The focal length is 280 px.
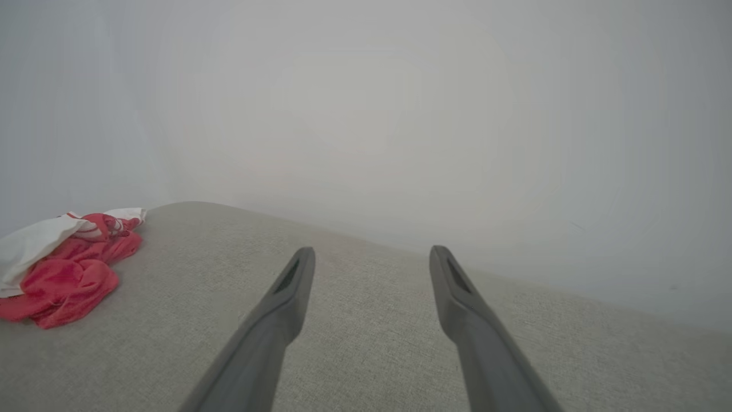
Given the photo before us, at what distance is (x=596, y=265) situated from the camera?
1.397ft

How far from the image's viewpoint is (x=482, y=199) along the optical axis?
0.454 metres

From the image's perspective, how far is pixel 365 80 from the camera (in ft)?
1.473

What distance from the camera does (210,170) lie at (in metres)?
0.686

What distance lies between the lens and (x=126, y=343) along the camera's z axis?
0.257 metres

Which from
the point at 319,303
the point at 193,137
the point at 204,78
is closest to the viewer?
the point at 319,303

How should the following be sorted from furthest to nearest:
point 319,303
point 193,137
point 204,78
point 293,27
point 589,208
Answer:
1. point 193,137
2. point 204,78
3. point 293,27
4. point 589,208
5. point 319,303

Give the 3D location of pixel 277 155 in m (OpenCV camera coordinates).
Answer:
(-0.178, -0.101, 0.580)

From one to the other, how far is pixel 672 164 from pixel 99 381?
2.121ft

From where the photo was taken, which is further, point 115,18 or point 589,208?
point 115,18

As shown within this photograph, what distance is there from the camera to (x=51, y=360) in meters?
0.246

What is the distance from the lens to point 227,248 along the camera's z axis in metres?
0.388

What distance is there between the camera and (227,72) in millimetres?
546

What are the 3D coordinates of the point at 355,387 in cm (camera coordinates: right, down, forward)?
(-0.7, 13.9, 21.5)

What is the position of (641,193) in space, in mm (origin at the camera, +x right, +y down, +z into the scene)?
(365, -15, 367)

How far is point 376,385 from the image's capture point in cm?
21.7

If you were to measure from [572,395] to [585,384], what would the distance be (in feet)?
0.060

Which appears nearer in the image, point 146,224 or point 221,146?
point 146,224

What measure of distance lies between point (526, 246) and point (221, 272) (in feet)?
1.468

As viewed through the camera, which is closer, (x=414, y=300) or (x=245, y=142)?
(x=414, y=300)

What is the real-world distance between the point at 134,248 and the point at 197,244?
0.086 meters

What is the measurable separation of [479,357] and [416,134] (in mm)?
417

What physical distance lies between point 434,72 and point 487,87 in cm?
7.6
